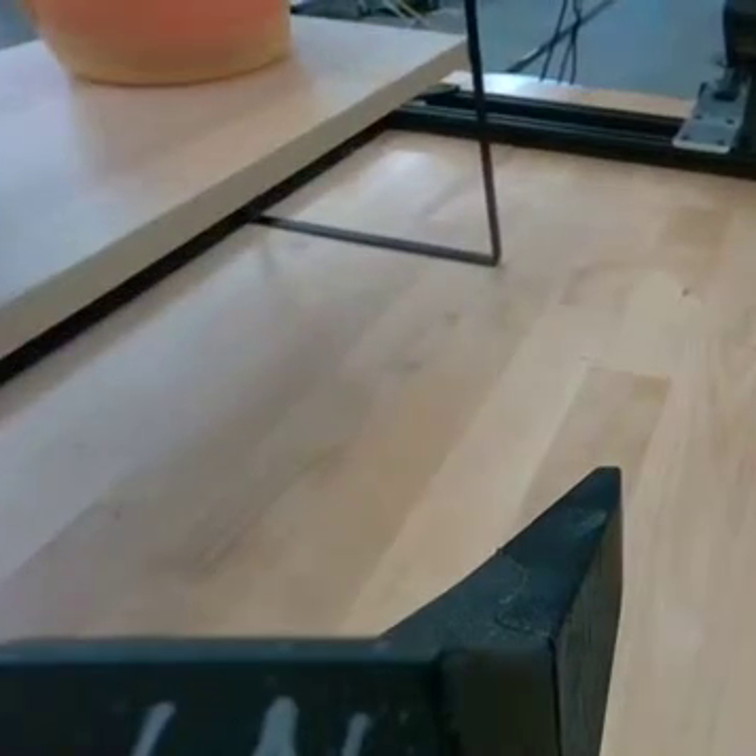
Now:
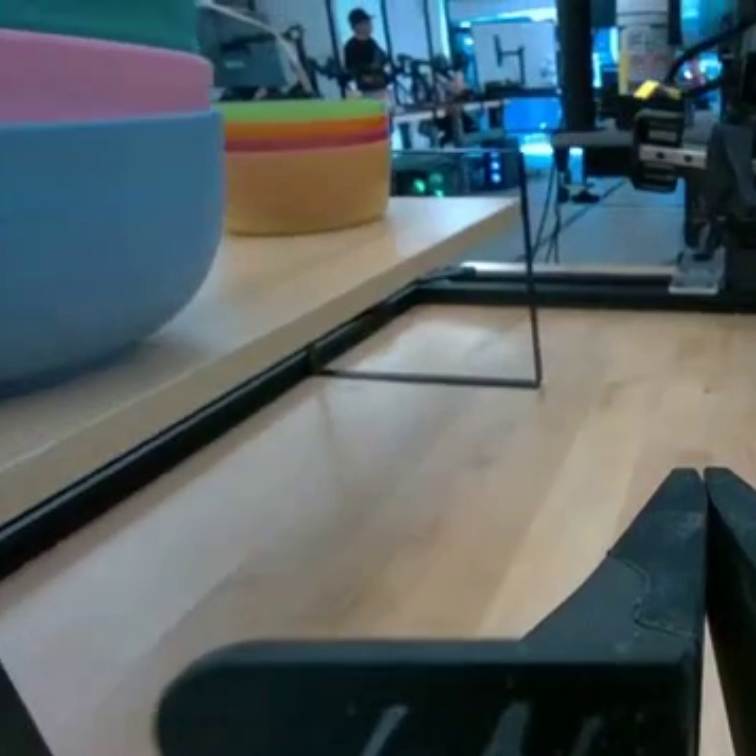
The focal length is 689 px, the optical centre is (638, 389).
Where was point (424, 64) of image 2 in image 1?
out of view
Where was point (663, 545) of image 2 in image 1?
on the gripper
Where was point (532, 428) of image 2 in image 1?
[476, 324]
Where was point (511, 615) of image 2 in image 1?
[393, 586]
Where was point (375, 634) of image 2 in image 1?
[245, 590]
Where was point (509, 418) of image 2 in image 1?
[455, 305]
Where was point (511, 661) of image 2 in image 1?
on the gripper
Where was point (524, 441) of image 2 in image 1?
[463, 341]
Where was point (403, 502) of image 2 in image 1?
[313, 413]
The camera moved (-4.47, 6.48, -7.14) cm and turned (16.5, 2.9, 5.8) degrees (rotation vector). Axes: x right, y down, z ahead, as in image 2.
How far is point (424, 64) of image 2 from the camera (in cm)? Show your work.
In image 1: out of view, so can't triangulate
Depth by eye: about 419.2 cm
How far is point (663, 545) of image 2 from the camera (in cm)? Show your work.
In image 1: it moves with the camera, so can't triangulate
Depth by eye: about 7.7 cm
